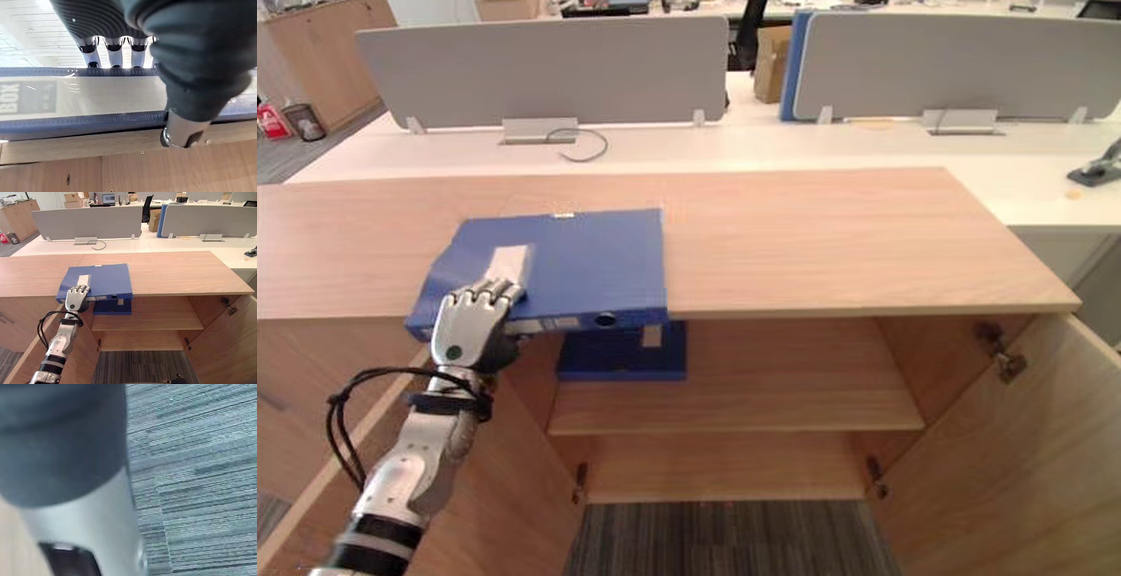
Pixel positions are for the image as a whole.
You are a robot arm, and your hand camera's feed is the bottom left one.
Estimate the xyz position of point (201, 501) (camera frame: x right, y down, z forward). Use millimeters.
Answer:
(152, 43, 603)

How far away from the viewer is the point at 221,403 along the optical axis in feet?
1.910

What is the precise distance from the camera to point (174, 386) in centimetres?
62.5

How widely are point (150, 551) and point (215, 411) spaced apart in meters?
0.334

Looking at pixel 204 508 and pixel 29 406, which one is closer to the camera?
pixel 29 406

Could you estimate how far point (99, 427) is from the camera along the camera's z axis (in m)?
0.050

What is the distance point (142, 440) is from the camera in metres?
0.659

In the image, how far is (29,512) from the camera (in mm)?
56

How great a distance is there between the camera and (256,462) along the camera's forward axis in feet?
1.823

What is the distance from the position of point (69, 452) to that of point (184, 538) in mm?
597

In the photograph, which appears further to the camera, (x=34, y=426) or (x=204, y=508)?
(x=204, y=508)

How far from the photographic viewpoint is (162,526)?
63.8 cm

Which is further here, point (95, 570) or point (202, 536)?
point (202, 536)

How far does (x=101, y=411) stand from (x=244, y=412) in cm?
58.3

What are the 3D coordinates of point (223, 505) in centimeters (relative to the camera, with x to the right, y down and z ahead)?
(19.3, 5.0, 58.4)

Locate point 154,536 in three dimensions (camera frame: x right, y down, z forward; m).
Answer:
(0.057, 0.120, 0.647)

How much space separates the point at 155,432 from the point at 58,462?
0.610 metres

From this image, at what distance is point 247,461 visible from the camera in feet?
1.847

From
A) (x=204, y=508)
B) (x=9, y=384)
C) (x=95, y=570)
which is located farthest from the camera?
(x=204, y=508)

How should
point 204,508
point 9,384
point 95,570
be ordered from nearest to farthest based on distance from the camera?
point 9,384
point 95,570
point 204,508

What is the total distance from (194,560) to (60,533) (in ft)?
1.931

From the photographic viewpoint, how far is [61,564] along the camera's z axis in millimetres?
67
